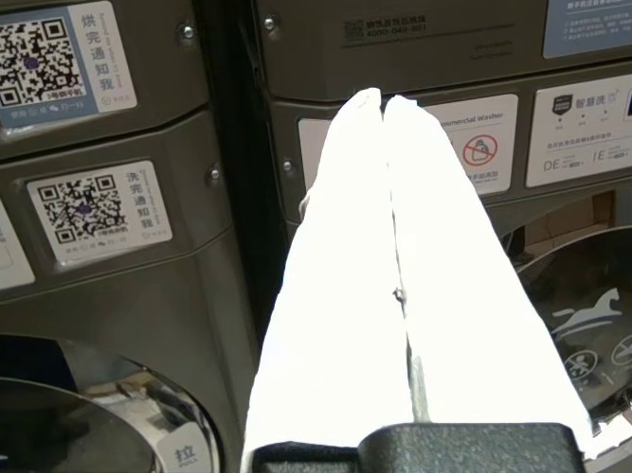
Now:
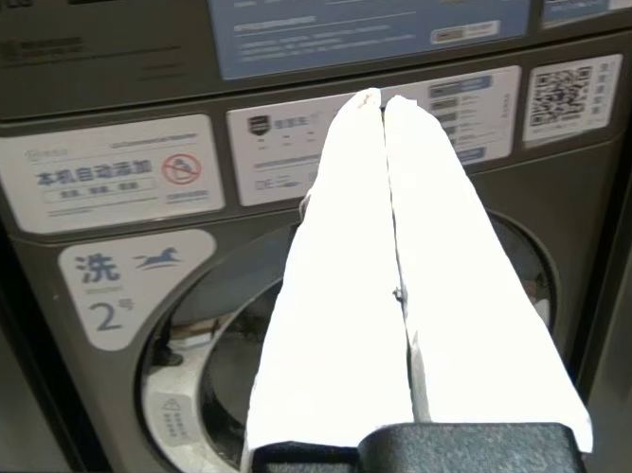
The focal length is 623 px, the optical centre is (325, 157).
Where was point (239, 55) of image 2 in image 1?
[564, 33]
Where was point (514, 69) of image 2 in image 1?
out of view
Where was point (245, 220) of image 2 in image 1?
[526, 202]
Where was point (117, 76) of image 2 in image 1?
[446, 55]
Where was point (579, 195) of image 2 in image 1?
out of view
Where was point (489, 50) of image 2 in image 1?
out of view
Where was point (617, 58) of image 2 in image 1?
out of view
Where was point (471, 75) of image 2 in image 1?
out of view
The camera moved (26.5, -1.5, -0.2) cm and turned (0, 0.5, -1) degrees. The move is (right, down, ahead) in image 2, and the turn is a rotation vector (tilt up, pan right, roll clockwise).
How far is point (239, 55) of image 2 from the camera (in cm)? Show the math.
Match in image 1: (564, 33)
Lens distortion: small
Without the rotation = (564, 33) rotated by (0, -0.5, 1) degrees = (560, 38)
Parallax in x = 560 - 239 = 321 px
Pixels from centre = 560 - 325 = 235 px
Depth = (focal length × move right - pixels from centre × move ahead) / parallax = (623 × 26.5 - 235 × (-0.2)) / 321 = (16509.5 - (-47)) / 321 = 16556.5 / 321 = 51.6 cm
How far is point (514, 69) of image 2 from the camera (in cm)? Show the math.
Match in image 1: out of view, so can't triangulate
Depth ≈ 59.4 cm
